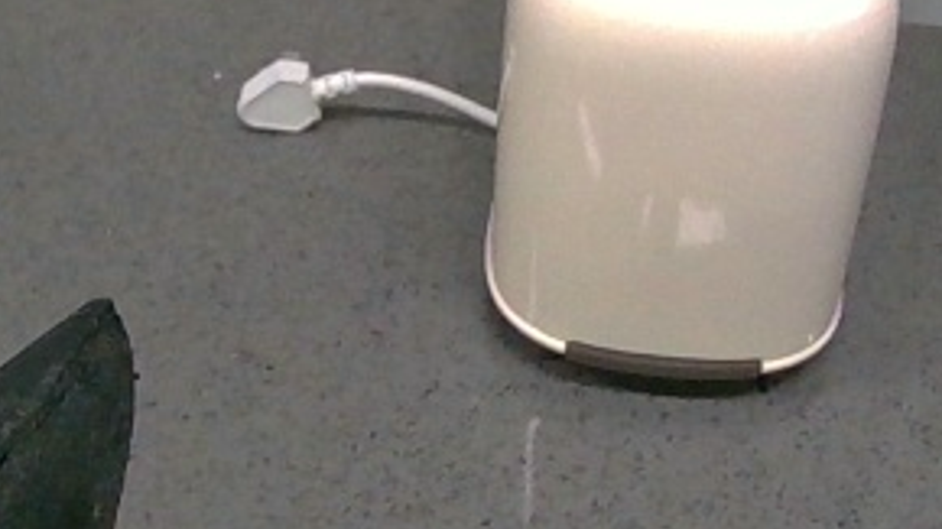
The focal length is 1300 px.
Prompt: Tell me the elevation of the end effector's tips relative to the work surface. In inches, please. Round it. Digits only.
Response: 11

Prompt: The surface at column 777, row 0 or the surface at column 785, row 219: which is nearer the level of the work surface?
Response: surface at column 785, row 219

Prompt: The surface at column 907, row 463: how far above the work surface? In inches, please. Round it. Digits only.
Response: 0

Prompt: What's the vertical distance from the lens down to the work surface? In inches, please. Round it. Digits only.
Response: 14

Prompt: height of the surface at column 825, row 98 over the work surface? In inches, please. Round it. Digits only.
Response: 5

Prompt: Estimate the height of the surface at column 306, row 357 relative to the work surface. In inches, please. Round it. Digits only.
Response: 0

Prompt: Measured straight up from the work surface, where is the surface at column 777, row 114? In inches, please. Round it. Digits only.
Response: 5

